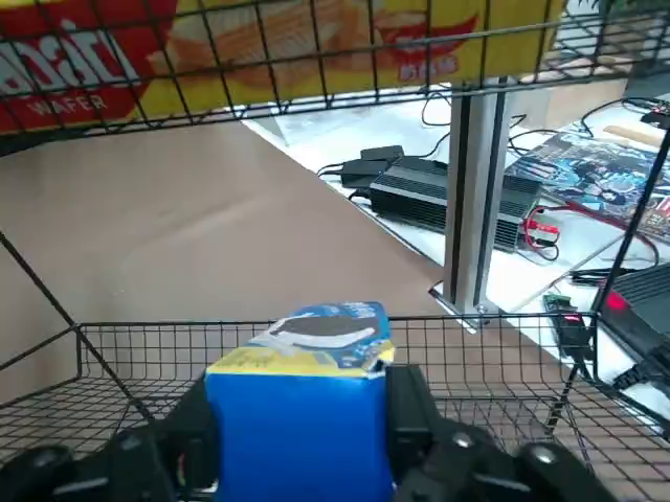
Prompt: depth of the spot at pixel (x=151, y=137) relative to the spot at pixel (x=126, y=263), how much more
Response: The spot at pixel (x=151, y=137) is farther by 45.1 centimeters.

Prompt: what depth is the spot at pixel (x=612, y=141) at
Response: I'd estimate 77.9 centimeters.

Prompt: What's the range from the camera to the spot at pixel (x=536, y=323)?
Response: Roughly 48.0 centimeters from the viewpoint.

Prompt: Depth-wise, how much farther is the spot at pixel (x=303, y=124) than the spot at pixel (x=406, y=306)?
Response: The spot at pixel (x=303, y=124) sits 51.0 centimeters further back.

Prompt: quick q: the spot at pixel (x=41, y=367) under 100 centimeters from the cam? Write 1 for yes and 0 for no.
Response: 1

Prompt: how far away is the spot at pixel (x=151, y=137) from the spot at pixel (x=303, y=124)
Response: Close to 44.5 centimeters.

